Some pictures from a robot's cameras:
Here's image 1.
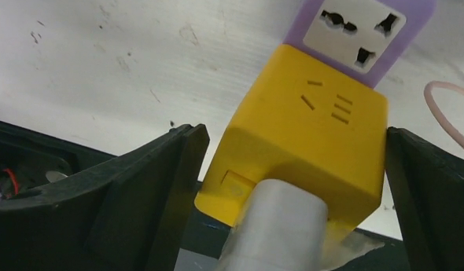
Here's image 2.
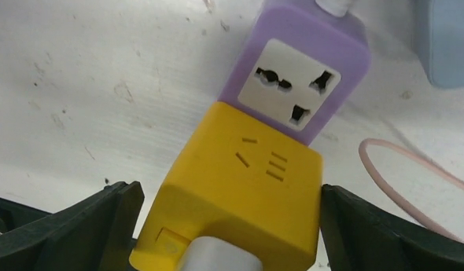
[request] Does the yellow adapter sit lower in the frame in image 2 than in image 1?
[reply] yes
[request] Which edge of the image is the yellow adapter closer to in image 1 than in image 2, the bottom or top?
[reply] top
